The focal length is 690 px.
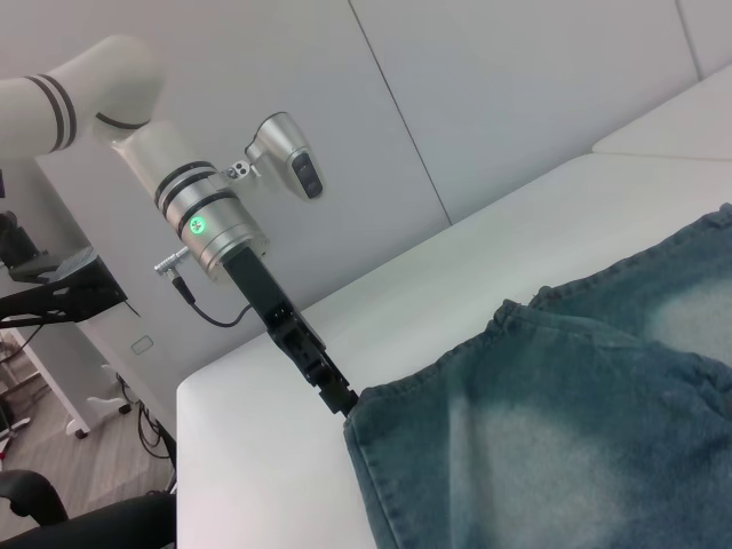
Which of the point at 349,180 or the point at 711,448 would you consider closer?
the point at 711,448

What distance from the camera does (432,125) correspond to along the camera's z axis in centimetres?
86.1

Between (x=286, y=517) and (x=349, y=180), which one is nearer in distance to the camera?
(x=286, y=517)

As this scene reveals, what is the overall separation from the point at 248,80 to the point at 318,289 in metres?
0.27

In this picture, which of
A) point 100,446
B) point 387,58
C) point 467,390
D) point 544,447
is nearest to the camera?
point 544,447

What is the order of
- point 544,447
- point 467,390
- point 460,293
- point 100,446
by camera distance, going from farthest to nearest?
point 100,446 > point 460,293 > point 467,390 > point 544,447

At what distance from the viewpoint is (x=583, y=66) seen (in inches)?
35.00

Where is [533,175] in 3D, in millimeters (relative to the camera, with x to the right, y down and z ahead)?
(211, -133, 916)

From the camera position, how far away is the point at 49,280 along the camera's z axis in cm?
184.7

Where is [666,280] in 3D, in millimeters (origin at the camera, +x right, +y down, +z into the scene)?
(221, 4, 526)

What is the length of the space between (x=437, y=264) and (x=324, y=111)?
0.744ft

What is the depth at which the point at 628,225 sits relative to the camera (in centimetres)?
64.1

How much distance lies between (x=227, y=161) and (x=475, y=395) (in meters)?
0.44

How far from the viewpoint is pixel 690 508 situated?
1.118 ft

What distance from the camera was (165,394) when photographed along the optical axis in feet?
5.87

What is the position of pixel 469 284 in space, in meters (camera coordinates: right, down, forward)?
(0.097, 0.008, 0.695)

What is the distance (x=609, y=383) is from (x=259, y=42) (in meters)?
0.55

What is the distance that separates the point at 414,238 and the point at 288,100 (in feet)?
0.78

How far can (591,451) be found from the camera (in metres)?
0.41

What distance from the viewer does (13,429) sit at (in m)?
3.59

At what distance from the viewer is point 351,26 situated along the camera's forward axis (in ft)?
2.63

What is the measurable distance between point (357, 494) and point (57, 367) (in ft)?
9.36

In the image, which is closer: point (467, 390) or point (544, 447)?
point (544, 447)
